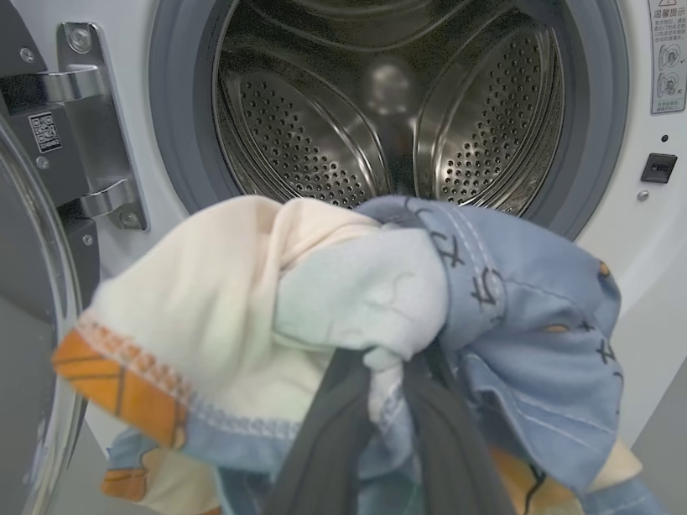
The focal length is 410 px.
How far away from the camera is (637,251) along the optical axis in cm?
30.7

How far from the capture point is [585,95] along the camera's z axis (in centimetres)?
25.9

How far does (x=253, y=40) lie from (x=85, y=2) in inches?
13.25

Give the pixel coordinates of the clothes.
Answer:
(526,321)

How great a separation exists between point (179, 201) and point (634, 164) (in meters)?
0.339

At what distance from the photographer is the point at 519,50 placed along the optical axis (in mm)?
529

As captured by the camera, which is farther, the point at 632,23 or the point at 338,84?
the point at 338,84

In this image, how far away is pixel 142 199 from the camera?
0.317 m

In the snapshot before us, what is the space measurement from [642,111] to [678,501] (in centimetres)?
55.8

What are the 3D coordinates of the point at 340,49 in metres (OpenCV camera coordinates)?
(-0.005, -0.291, 0.572)

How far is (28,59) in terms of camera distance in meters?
0.230

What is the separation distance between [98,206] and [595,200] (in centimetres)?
35.4

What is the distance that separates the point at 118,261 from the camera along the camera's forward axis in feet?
1.131

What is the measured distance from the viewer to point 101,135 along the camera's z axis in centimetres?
28.6

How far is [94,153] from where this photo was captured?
0.285m

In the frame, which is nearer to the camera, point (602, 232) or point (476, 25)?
point (602, 232)

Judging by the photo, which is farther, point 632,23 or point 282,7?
point 282,7

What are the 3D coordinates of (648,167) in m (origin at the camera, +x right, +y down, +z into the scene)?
(0.225, -0.067, 0.275)
